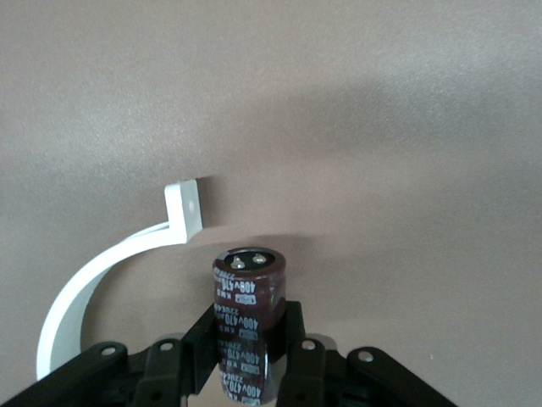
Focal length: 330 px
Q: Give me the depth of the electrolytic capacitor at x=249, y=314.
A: 4.9 inches.
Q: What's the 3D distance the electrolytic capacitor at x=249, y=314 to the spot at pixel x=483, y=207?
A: 5.0 inches.
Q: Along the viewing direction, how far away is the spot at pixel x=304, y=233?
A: 6.5 inches.
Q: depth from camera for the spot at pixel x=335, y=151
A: 6.1 inches.
